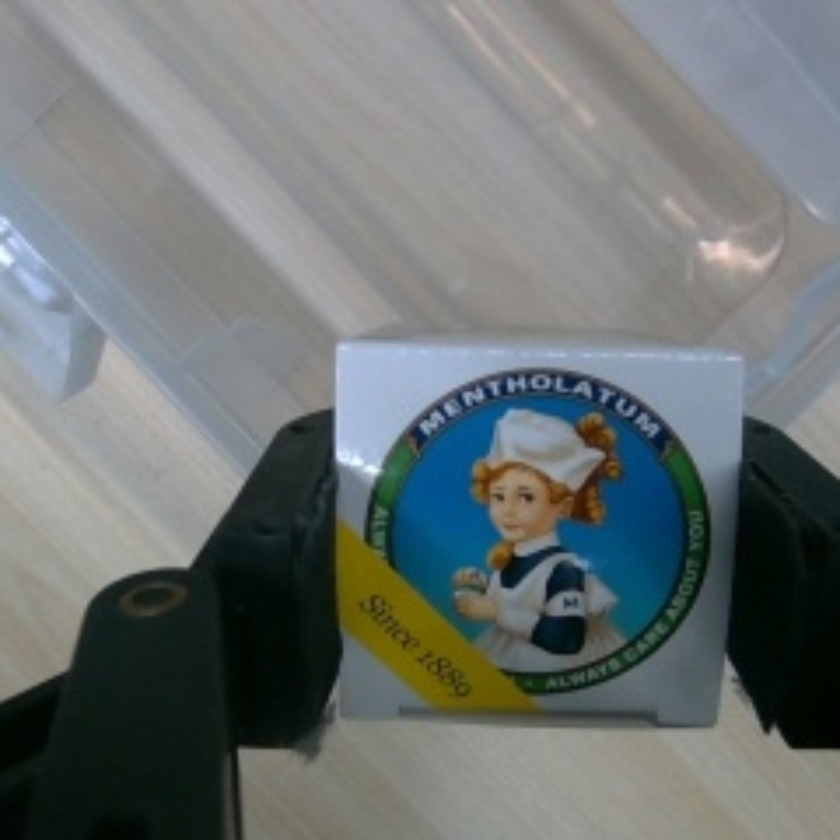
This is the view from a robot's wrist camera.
Question: How far should the jaws open to grab the small printed box seen at <537, 453>? A rough figure will do.
Answer: 2 in

Question: Tell me the distance from the viewpoint to the small printed box seen at <537, 453>.
a: 7 in b: 3 in c: 2 in
Answer: b: 3 in

